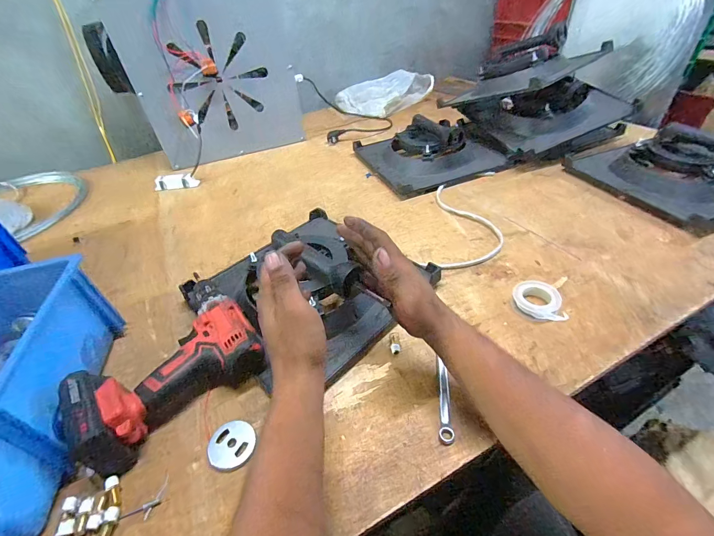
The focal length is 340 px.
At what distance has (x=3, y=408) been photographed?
1.006 feet

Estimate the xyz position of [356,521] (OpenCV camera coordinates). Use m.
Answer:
(-0.001, 0.236, 0.317)

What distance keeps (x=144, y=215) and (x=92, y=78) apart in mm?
526

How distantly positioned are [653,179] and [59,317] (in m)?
1.025

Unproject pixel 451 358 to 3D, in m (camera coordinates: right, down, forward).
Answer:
(0.096, 0.092, 0.345)

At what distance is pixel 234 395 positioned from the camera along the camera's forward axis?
425 millimetres

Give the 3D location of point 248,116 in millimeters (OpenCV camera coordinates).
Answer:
(-311, -435, 977)

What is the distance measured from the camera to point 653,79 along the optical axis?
86.2cm

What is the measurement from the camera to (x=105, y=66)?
0.818m

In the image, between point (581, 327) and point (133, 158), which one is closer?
point (581, 327)

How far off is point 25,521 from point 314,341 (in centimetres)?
32.3

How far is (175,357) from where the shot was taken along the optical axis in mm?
409

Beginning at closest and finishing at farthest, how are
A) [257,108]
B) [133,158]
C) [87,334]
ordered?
[87,334] < [257,108] < [133,158]

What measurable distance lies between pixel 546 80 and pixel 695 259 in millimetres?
478

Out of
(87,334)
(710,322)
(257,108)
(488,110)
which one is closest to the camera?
(87,334)

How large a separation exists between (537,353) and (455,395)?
0.124 m

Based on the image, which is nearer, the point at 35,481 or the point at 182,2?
the point at 35,481

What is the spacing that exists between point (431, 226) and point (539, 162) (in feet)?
1.144

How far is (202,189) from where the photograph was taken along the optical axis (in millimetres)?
877

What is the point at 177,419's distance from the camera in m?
0.413

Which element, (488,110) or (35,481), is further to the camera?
(488,110)

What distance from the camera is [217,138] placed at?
967 millimetres

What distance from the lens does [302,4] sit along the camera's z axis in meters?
1.099
